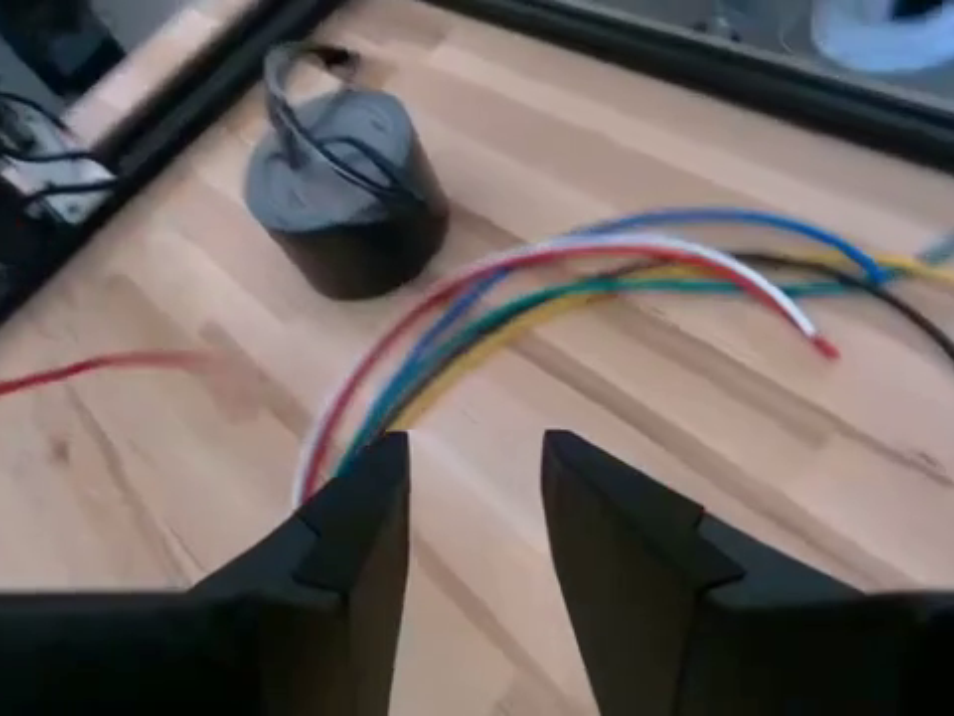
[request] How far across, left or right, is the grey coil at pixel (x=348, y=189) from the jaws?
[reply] 4.6 cm left
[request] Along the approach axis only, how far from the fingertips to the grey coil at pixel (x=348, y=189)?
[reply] Roughly 25.0 cm
